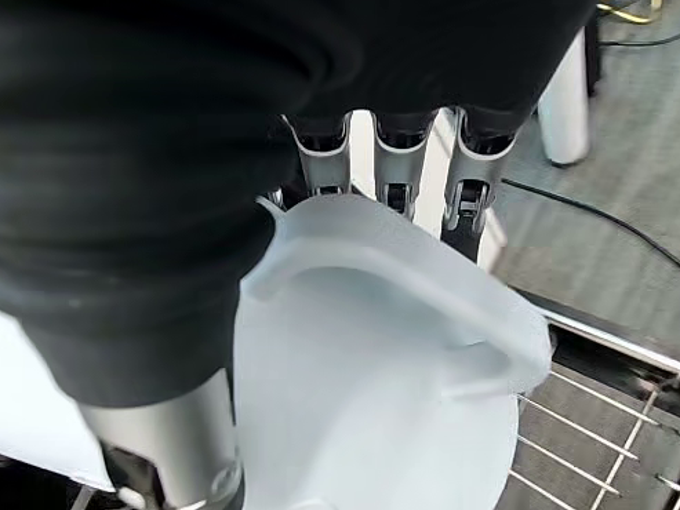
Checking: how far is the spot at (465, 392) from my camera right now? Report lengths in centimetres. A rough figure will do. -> 12
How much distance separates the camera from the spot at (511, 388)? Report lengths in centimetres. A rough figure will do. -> 12
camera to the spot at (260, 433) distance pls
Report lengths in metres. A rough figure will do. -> 0.11
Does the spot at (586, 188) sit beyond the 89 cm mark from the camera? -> no
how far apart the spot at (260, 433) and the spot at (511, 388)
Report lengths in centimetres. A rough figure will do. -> 7
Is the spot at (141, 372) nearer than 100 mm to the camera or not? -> yes
